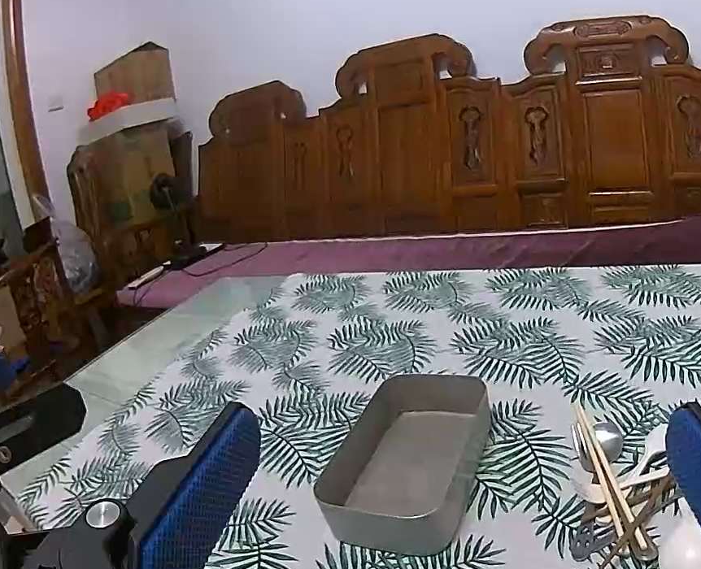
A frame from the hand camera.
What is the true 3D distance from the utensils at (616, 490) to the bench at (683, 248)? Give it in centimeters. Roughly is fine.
98 cm
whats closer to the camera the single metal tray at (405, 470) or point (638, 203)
the single metal tray at (405, 470)
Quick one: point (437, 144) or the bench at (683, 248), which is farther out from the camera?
point (437, 144)
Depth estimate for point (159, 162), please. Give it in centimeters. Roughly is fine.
219 cm
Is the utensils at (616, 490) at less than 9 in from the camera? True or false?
false
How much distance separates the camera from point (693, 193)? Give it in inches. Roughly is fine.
47 in
